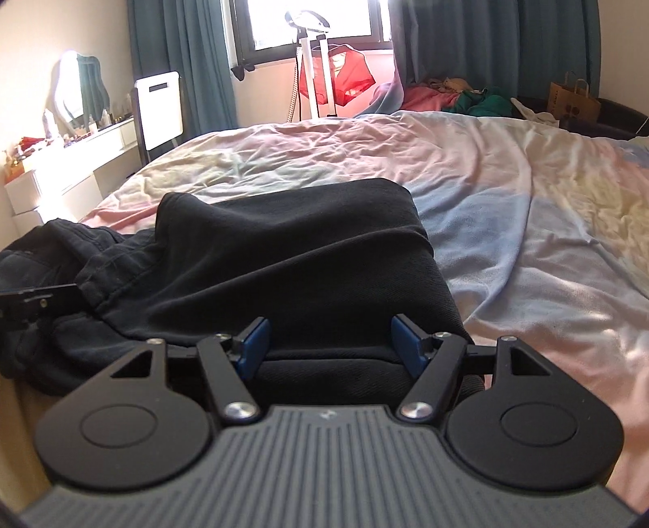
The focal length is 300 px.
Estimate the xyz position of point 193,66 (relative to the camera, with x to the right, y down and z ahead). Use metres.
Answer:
(-0.875, -1.182, 1.506)

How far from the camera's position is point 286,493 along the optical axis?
0.117 ft

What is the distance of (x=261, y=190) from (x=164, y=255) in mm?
233

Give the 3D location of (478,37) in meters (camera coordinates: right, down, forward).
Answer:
(0.815, -1.196, 1.224)

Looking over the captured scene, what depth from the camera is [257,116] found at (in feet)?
5.714

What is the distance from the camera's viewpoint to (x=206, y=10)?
129.9cm

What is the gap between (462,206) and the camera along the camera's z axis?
34.5 cm

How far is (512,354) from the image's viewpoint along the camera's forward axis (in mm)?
76

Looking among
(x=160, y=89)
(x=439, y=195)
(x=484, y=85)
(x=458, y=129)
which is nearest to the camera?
(x=439, y=195)

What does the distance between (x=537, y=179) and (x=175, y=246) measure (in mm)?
518

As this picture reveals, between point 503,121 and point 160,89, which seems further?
point 160,89

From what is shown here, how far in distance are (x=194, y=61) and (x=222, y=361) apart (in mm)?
2055

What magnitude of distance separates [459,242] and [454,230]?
0.022m

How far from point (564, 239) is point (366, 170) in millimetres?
314

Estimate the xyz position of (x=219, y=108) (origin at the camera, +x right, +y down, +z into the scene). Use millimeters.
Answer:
(-706, -906, 1659)

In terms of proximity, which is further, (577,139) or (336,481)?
(577,139)

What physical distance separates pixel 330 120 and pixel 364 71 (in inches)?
30.59

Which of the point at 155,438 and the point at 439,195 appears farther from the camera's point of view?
the point at 439,195

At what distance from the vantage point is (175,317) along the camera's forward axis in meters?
0.162

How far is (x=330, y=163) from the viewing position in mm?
513

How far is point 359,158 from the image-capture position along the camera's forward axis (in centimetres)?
52.9

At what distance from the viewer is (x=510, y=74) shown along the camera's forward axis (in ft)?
4.207

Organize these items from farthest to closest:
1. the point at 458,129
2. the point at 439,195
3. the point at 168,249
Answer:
the point at 458,129, the point at 439,195, the point at 168,249
